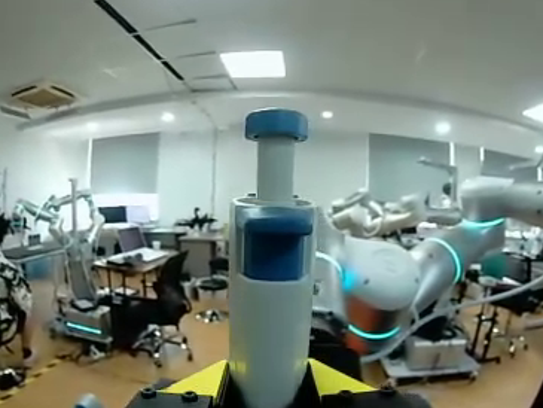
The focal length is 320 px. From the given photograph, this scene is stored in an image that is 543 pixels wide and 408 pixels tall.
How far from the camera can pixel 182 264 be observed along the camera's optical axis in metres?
2.461

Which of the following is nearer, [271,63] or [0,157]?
[271,63]

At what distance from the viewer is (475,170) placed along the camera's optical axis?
16.793 feet

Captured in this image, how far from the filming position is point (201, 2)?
1854 millimetres

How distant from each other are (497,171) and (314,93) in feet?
13.265

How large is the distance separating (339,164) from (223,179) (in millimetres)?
1956

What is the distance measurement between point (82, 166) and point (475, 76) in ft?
21.613

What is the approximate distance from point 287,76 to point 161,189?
3.174 m

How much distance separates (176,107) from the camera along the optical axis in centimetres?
401.6

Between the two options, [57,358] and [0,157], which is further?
[0,157]

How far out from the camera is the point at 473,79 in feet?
8.649

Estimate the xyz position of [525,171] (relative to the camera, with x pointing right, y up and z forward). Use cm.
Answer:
(464.1, 76.8, 439.6)

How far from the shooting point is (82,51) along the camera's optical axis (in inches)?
89.52

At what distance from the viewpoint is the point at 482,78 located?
2530 mm

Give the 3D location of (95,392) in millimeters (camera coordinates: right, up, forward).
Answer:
(-1140, -1175, 1533)

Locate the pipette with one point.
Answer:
[272,304]

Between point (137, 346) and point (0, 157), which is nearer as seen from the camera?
point (137, 346)

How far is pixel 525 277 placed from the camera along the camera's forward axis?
215.2 cm
